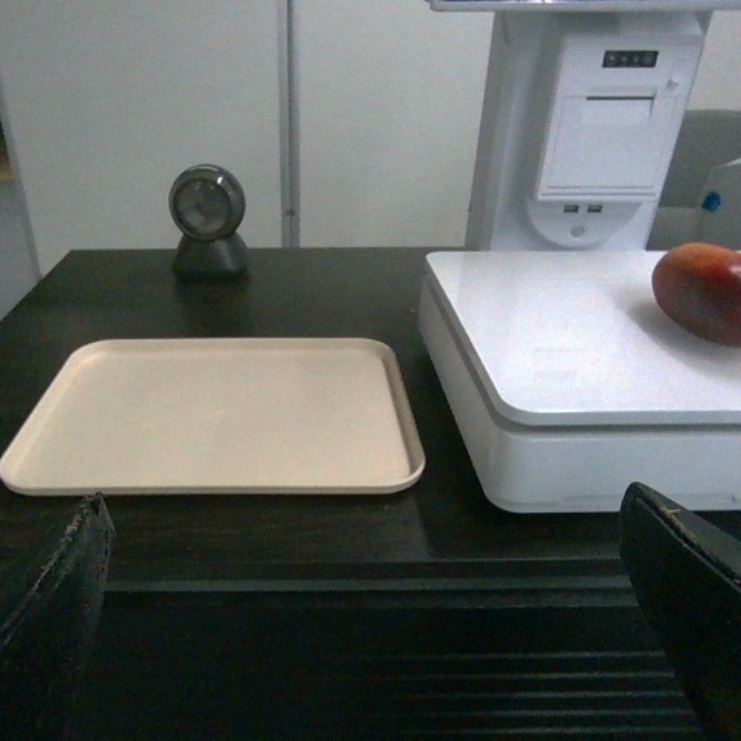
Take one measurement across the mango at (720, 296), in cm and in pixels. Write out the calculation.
Actual size ≈ 6.4 cm
Edge pixels: (708, 339), (734, 251)
Size in pixels = √((734 − 708)² + (339 − 251)²) = 92 px
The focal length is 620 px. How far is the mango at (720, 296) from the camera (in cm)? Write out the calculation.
Depth = focal length × actual size ÷ size in pixels = 620 × 6.4 ÷ 92 = 43.1 cm
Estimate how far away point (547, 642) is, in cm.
39.2
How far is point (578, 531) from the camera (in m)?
0.390
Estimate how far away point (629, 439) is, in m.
0.363
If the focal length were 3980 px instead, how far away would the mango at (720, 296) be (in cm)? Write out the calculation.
Depth = focal length × actual size ÷ size in pixels = 3980 × 6.4 ÷ 92 = 276.9 cm
